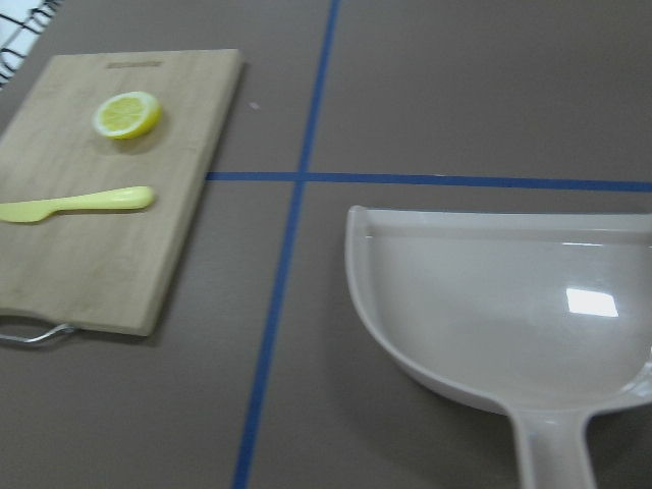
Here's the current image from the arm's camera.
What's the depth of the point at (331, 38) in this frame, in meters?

0.527 m from the camera.

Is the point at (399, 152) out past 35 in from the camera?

Nope.

